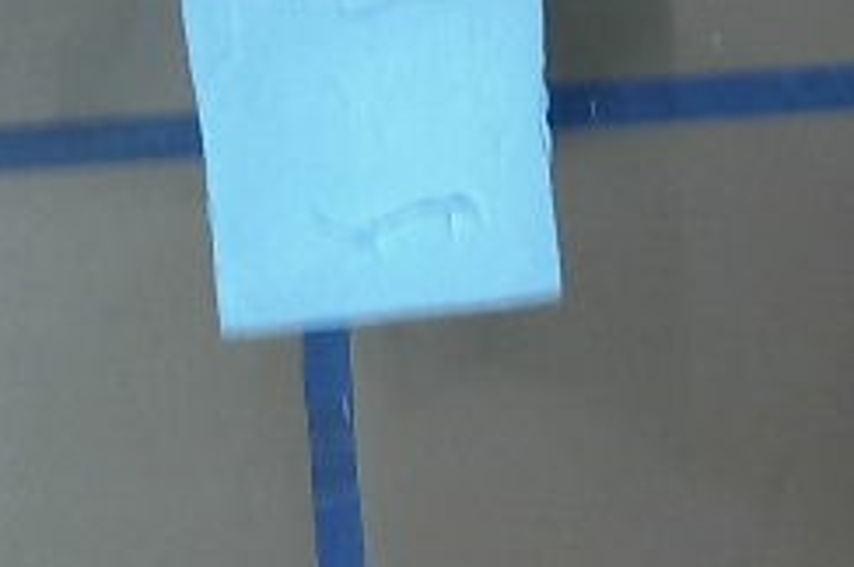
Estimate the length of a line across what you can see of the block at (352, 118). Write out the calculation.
Physical size ≈ 5.7 cm
Edges: (203, 134), (544, 98)
Size in pixels = √((544 − 203)² + (134 − 98)²) = 343 px
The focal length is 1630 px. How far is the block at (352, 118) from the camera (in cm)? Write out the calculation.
Distance = focal length × physical size / size in pixels = 1630 × 5.7 / 343 = 27.1 cm
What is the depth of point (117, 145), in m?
0.333
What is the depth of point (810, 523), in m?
0.359
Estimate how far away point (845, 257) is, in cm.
34.1
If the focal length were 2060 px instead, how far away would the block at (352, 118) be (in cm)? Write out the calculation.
Distance = focal length × physical size / size in pixels = 2060 × 5.7 / 343 = 34.2 cm
